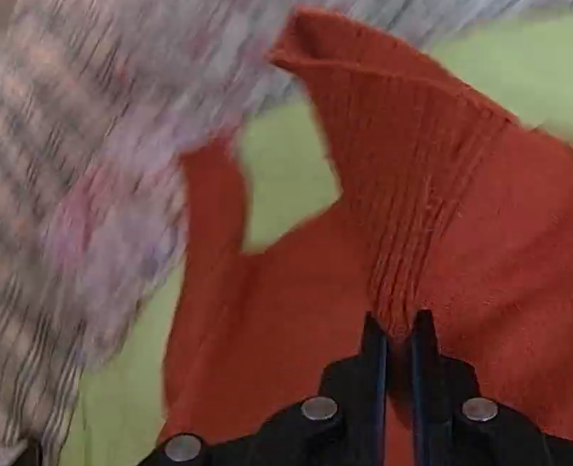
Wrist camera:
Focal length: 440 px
Q1. Can you see whether point x=176, y=186 or the ribbed sleeve cuff @ x=398, y=147 is farther from the camera?
A1. Looks like point x=176, y=186.

Q2. For my depth test, please say which of point x=564, y=56 and point x=83, y=262 is the farther object.
A2. Point x=83, y=262, it's more distant.

Q3. How far back from the lens is point x=500, y=449 in inches? A rough figure will do.
A3. Depth: 2 in.

